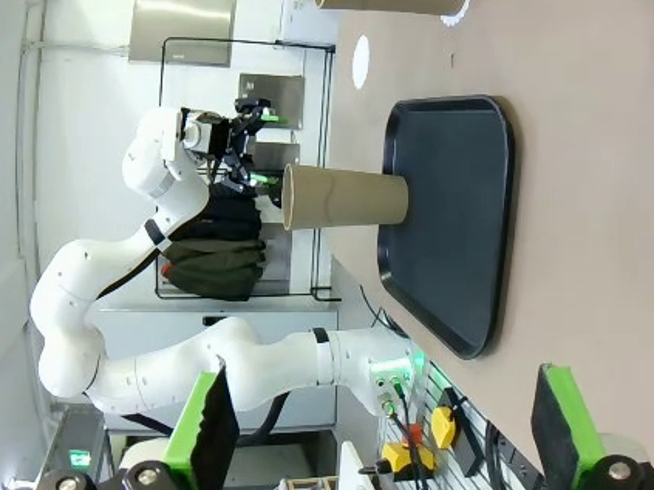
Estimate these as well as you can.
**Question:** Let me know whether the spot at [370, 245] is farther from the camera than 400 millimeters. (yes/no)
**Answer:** Yes

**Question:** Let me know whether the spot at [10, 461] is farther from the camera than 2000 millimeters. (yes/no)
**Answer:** Yes

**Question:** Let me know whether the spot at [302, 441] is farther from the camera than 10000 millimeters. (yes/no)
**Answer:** No

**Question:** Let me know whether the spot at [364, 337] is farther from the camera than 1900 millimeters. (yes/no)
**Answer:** No

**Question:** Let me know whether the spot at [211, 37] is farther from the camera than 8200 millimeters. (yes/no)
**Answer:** No

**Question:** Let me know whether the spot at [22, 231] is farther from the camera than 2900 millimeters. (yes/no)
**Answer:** Yes

